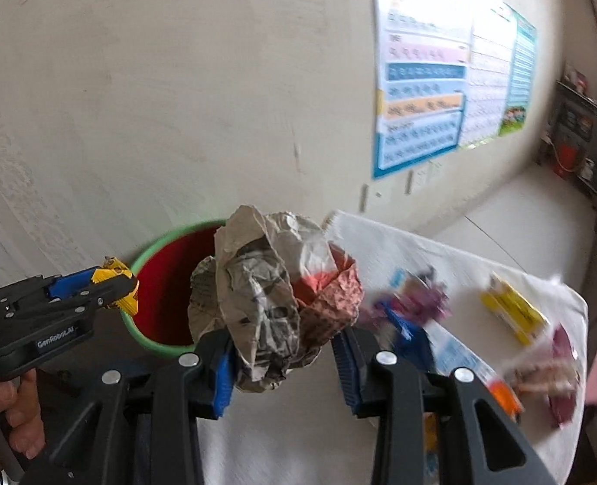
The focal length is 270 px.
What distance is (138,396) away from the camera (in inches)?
2.37

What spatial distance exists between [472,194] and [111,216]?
1.29 m

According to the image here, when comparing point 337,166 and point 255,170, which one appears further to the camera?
point 337,166

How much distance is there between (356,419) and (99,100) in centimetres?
51.1

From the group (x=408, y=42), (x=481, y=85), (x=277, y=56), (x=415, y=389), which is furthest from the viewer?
(x=481, y=85)

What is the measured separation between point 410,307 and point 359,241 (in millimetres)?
147

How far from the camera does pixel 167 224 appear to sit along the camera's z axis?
0.43 metres

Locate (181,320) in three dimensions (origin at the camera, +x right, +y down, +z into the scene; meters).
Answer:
(-0.233, 0.158, 0.481)

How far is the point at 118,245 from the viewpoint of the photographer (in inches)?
15.81

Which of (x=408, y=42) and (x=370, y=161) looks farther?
(x=370, y=161)

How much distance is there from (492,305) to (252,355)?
35.1 cm

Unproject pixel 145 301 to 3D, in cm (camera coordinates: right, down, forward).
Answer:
(-25.6, 10.1, 38.9)

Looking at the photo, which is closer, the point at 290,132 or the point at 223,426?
the point at 223,426

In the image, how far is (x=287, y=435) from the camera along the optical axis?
0.763 ft

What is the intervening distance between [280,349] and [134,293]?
169 mm

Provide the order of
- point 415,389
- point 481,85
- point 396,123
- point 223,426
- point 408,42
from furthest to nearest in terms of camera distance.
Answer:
point 481,85 → point 396,123 → point 408,42 → point 223,426 → point 415,389

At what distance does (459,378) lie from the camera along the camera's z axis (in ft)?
0.21

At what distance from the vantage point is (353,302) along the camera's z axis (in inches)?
3.93

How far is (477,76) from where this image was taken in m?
0.56

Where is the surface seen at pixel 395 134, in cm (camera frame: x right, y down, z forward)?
(23.1, -25.3, 56.4)

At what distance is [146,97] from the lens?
0.936 feet

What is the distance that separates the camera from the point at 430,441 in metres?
0.19

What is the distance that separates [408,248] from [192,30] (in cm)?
45.4
